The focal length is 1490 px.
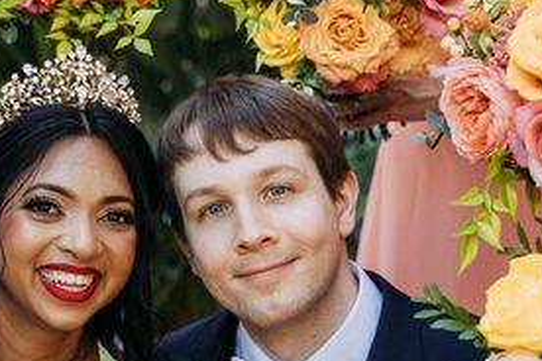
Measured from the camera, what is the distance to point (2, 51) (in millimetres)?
6942

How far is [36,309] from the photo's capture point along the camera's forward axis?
11.2ft

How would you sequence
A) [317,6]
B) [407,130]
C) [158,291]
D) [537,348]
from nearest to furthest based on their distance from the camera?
[537,348], [317,6], [407,130], [158,291]

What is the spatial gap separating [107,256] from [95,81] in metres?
0.42

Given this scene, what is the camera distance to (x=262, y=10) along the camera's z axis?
3.35m

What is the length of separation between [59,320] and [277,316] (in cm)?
50

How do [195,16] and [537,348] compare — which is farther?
[195,16]

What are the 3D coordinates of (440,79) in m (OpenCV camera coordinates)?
(0.38, -0.22, 3.39)

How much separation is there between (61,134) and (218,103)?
0.38 m

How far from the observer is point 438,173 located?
382cm

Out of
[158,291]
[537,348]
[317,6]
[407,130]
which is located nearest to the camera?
[537,348]

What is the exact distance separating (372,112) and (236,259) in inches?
19.5

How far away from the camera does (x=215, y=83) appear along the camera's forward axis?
3.56m

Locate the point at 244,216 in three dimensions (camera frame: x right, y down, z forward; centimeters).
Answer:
(-6, 8, 335)

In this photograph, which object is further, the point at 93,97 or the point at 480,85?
the point at 93,97

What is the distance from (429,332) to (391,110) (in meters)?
0.53

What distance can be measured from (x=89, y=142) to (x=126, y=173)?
0.12 metres

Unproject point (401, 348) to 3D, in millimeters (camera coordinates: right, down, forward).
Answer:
(291, 375, 3353)

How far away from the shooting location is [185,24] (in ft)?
20.9

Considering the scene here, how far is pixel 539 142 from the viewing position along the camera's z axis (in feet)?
8.73

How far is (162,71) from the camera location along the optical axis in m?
6.35

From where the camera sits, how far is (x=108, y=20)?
3455 millimetres

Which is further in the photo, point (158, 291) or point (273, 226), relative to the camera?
point (158, 291)
